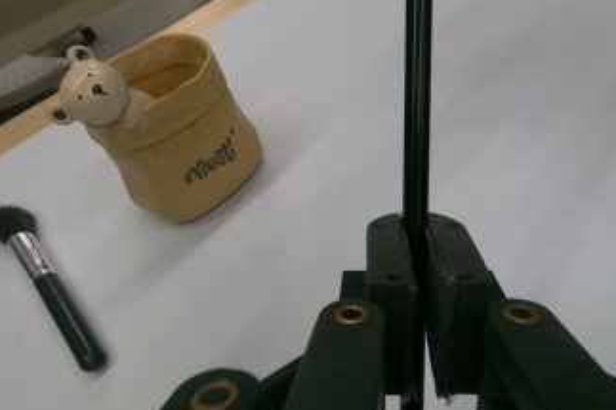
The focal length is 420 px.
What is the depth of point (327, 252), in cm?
22.4
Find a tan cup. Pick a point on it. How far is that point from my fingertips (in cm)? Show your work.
Where the fingertips would meet: pixel (406, 252), depth ≈ 11.4 cm
Tan cup: pixel (189, 155), depth ≈ 22.1 cm
Forward = object depth − fingertip depth = 22.1 − 11.4 = 10.7 cm
Right of the fingertips ≈ -10.7 cm
Down from the fingertips ≈ -4.5 cm
Total distance = √(forward² + right² + down²) = √(10.7² + (-10.7)² + (-4.5)²) = 15.8 cm
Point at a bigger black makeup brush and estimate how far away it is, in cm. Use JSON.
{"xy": [8, 225], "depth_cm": 25.9}
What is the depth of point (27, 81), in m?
1.460
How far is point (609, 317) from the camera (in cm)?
18.0
